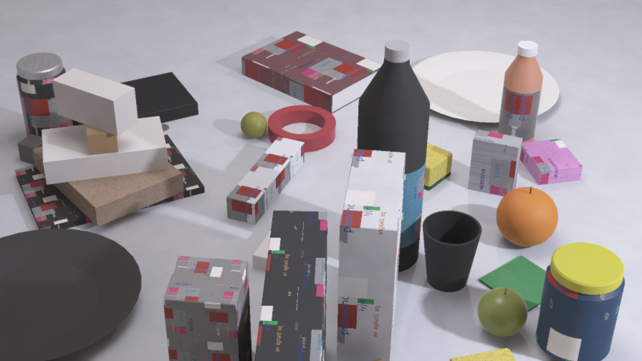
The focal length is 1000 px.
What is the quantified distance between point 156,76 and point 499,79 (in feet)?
1.97

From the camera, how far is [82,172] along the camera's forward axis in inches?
55.58

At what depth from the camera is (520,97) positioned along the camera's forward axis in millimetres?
1531

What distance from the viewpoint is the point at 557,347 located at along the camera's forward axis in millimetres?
1169

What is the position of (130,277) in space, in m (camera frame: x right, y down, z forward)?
(-0.245, 0.124, 1.282)

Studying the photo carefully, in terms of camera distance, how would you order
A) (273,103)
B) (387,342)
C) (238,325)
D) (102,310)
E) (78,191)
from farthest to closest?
(273,103) > (78,191) > (102,310) > (387,342) > (238,325)

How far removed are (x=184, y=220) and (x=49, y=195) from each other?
0.20 m

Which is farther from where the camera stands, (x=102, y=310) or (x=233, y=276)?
(x=102, y=310)

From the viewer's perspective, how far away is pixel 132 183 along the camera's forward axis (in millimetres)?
1415

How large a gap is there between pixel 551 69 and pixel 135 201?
821 millimetres

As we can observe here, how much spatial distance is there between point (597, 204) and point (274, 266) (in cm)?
63.5

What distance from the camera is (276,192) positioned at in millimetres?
1457

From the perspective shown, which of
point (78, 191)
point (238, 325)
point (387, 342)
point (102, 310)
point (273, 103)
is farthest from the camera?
point (273, 103)

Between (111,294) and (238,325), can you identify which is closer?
(238,325)

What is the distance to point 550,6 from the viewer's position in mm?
2043

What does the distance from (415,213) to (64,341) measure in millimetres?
461

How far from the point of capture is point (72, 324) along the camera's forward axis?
1.23 m

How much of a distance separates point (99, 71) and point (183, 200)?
447 millimetres

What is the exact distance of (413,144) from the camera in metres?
1.22

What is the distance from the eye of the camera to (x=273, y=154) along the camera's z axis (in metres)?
1.50

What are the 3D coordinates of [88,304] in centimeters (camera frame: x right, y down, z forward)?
(-29.2, 15.5, 125.9)

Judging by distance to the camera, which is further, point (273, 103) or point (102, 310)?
point (273, 103)

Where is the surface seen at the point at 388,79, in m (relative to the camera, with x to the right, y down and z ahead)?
(0.080, -0.120, 1.189)
